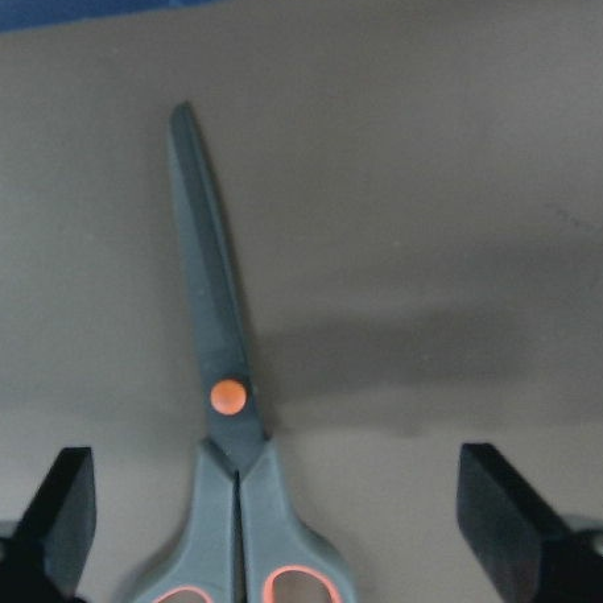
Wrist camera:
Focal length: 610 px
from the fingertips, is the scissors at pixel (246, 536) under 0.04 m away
Yes

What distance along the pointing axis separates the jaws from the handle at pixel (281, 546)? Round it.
2 cm

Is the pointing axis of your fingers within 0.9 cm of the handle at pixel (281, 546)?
No

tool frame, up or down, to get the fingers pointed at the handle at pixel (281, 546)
Down

